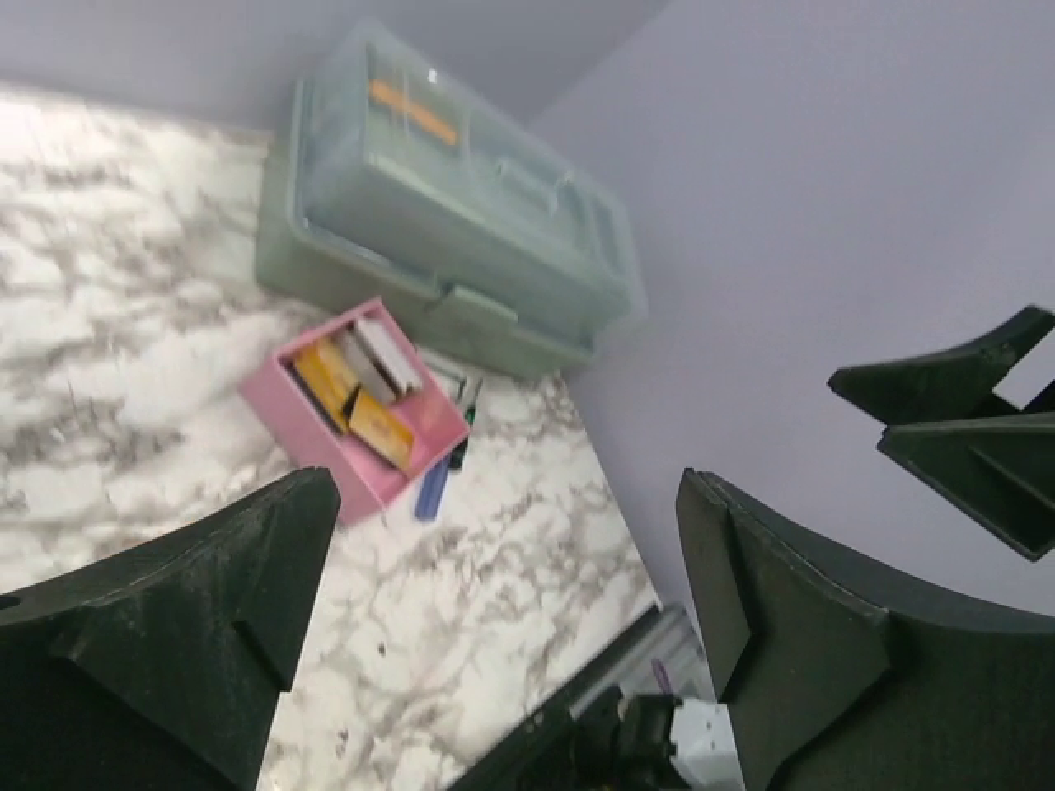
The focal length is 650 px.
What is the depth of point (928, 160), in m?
0.699
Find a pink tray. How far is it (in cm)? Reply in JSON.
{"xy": [356, 485], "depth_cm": 58.1}
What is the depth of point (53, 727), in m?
0.064
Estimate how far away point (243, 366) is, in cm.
61.0
